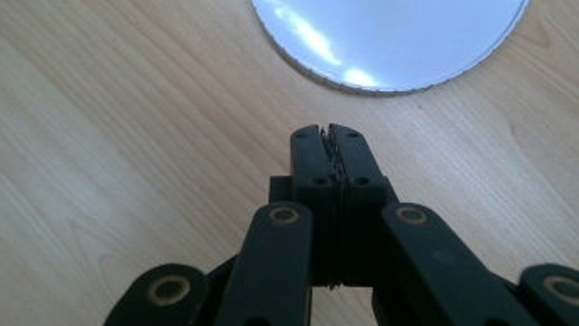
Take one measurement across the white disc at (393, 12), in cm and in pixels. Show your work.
Real span ≈ 15.0 cm
Edges: (257, 12), (522, 12)
Span in the image = 522 - 257 = 265 px
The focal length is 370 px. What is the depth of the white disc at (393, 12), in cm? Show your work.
Distance = focal length · real span / span in the image = 370 · 15.0 / 265 = 20.9 cm
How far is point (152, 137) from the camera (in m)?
0.23
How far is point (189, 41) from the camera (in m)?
0.23
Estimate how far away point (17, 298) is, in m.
0.24
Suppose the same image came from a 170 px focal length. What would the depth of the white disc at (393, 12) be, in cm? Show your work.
Distance = focal length · real span / span in the image = 170 · 15.0 / 265 = 9.6 cm
